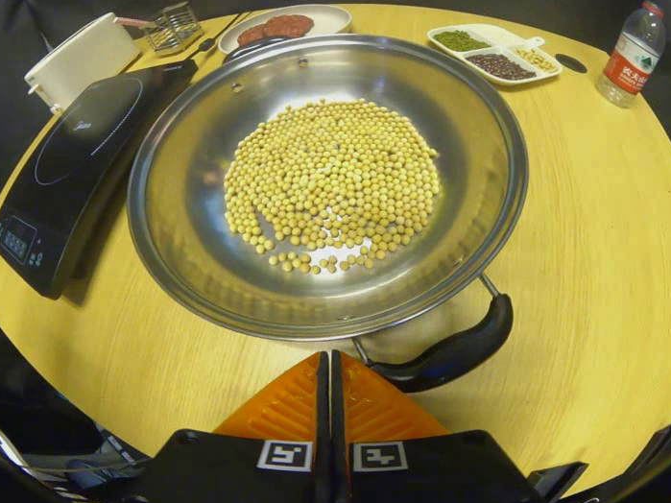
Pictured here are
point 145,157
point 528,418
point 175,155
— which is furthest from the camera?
point 175,155

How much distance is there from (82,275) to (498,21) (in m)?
0.771

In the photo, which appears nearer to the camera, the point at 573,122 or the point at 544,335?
the point at 544,335

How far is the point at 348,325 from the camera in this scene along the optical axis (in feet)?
0.455

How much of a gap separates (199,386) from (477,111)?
12.30 inches

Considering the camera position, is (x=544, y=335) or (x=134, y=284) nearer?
(x=544, y=335)

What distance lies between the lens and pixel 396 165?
230mm

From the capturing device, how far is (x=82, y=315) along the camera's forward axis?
9.34 inches

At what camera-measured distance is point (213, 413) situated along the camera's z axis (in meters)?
0.192

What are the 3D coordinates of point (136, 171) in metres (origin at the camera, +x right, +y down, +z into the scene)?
(-0.149, -0.065, 0.190)

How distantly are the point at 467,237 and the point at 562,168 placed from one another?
0.165 m

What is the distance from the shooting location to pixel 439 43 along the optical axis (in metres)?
0.301

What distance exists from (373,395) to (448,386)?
100 mm

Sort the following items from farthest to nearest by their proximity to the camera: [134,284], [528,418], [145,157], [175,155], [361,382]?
1. [134,284]
2. [175,155]
3. [145,157]
4. [528,418]
5. [361,382]

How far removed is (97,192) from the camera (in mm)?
230

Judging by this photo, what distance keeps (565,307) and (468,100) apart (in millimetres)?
191

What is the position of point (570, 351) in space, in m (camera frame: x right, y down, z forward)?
(0.172, 0.088, 0.167)

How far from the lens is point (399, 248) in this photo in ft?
0.683

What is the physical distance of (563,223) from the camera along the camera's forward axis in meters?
0.205

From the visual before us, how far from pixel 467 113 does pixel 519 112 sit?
0.420 ft

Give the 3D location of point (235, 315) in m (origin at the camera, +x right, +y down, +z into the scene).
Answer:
(-0.051, 0.038, 0.152)

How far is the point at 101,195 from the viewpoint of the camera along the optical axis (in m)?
0.235

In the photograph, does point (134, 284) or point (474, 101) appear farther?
point (134, 284)
